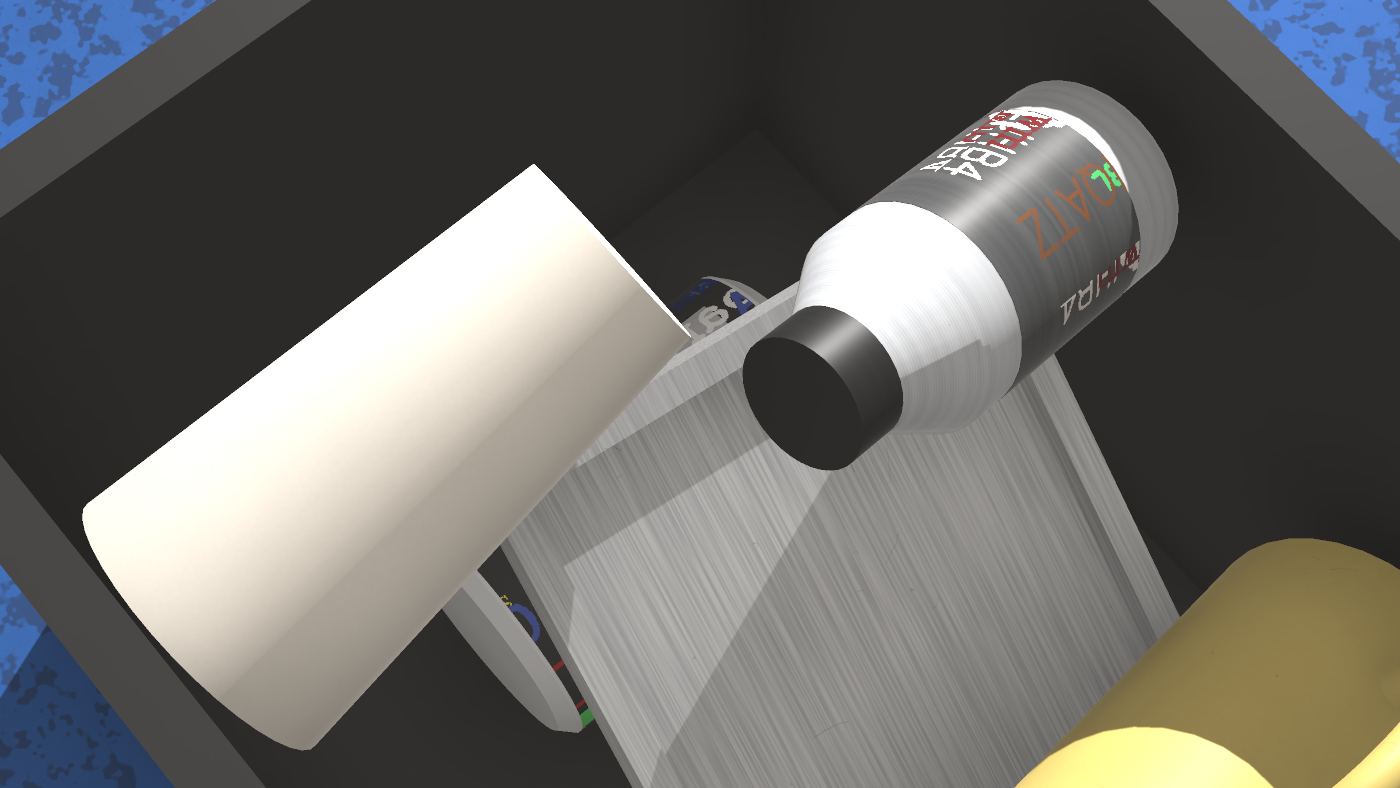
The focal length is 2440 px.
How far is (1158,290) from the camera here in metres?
0.58

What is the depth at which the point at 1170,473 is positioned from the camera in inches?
25.40

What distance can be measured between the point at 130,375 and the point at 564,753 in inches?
6.60

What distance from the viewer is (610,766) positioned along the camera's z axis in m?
0.66

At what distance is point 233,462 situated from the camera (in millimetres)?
460

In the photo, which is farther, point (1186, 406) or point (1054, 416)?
point (1186, 406)

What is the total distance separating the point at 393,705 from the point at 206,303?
0.15 m

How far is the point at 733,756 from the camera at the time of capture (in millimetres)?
539

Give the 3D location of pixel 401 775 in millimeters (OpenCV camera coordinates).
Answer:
(-80, 103, 658)

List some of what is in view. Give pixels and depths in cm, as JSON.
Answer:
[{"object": "cup", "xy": [381, 460], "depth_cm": 45.6}]

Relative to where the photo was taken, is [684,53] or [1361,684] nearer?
[1361,684]

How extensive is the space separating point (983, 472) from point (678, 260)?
0.594 feet

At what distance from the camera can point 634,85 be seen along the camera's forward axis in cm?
64.3

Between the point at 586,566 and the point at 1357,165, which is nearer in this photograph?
the point at 1357,165

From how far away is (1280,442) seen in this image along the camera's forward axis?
1.904 feet

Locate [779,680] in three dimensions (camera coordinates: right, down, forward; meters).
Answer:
(0.018, 0.064, 0.542)

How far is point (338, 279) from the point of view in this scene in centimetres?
60.7

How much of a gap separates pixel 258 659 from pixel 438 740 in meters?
0.21
